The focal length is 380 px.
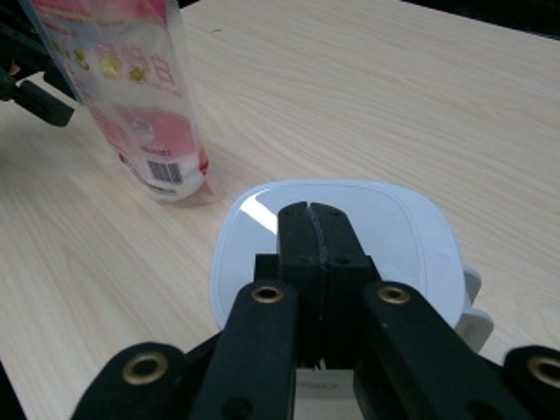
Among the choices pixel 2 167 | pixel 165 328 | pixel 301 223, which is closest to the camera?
pixel 301 223

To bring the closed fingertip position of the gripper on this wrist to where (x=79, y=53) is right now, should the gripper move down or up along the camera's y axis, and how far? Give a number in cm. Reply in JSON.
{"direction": "up", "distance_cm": 9.7}

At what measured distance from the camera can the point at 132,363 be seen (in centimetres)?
5.7

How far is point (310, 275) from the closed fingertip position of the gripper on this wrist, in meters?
0.033

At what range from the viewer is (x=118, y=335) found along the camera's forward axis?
24.4cm

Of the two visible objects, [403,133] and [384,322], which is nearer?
[384,322]

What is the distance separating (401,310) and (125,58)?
20.8 cm

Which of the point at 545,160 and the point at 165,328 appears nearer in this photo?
the point at 165,328

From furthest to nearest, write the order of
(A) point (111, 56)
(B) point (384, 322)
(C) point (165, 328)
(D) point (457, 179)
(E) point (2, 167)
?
(E) point (2, 167)
(D) point (457, 179)
(C) point (165, 328)
(A) point (111, 56)
(B) point (384, 322)

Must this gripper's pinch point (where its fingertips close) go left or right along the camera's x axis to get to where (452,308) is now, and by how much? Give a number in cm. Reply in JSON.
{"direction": "right", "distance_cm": 4.6}

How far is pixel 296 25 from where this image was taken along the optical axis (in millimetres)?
510

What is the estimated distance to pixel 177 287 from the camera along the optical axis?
0.264 metres

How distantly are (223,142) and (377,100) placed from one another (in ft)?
0.528

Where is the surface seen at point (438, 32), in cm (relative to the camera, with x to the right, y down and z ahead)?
(19.6, -22.0, 46.9)

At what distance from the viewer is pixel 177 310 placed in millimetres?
252

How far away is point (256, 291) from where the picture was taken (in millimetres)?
74

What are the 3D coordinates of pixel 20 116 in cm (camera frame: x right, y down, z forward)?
(-29.4, -10.6, 42.4)

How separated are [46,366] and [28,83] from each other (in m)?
0.204

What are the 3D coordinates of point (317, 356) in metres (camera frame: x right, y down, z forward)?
(0.008, 0.032, 0.084)

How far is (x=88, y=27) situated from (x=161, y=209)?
0.490ft

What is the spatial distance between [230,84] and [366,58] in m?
0.161

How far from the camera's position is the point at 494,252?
26.2 centimetres

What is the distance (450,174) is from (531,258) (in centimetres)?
8.8

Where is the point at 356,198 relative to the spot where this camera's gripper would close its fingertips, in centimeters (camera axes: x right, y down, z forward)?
(2.2, -1.1, 3.7)

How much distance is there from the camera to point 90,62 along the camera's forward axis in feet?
0.715

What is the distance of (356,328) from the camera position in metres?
0.079
